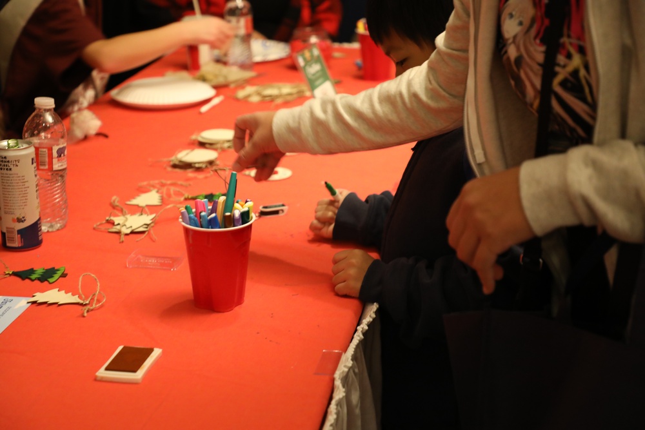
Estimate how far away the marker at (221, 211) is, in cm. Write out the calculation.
Edge pixels: (222, 196), (220, 226)
True span across the view ≈ 4.3 cm
Span in pixels = √((222 - 220)² + (226 - 196)²) = 30 px
Focal length ≈ 610 px
Distance = focal length × true span / span in pixels = 610 × 4.3 / 30 = 87.4 cm
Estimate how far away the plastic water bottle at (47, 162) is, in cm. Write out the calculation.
Edge pixels: (37, 97), (63, 227)
True span across the view ≈ 24.2 cm
Span in pixels = √((63 - 37)² + (227 - 97)²) = 133 px
Distance = focal length × true span / span in pixels = 610 × 24.2 / 133 = 111.0 cm
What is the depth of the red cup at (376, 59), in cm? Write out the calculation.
Edge pixels: (366, 32), (372, 80)
True span across the view ≈ 18.0 cm
Span in pixels = √((372 - 366)² + (80 - 32)²) = 48 px
Distance = focal length × true span / span in pixels = 610 × 18.0 / 48 = 228.8 cm
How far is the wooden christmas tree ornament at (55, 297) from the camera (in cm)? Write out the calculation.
Edge pixels: (28, 299), (83, 303)
True span across the view ≈ 8.2 cm
Span in pixels = √((83 - 28)² + (303 - 299)²) = 55 px
Distance = focal length × true span / span in pixels = 610 × 8.2 / 55 = 90.9 cm
